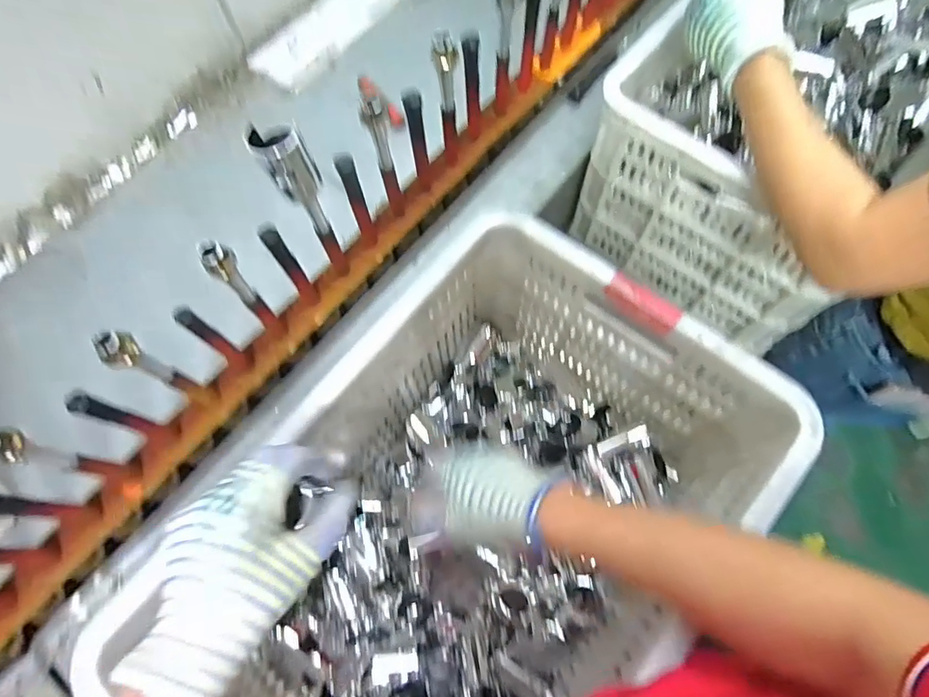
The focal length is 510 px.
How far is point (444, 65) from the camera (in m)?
0.520
